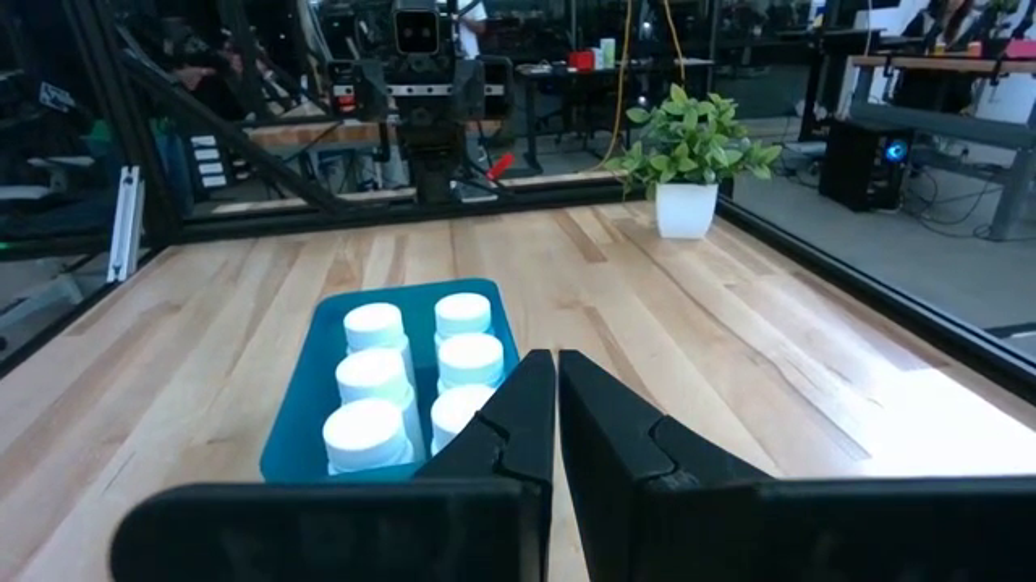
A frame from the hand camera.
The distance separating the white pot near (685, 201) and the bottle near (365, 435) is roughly 0.464 m.
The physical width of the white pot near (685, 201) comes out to 0.063 m.
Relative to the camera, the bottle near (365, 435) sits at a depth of 0.221 m.
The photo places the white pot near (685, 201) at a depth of 0.578 m.
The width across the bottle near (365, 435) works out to 0.032 m.
